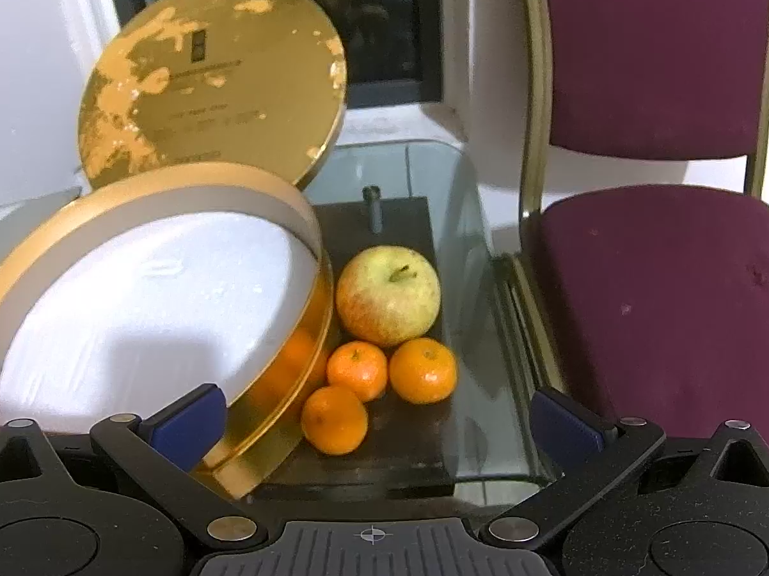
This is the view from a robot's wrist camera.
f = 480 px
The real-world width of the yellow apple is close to 8cm.
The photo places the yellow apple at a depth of 34cm.
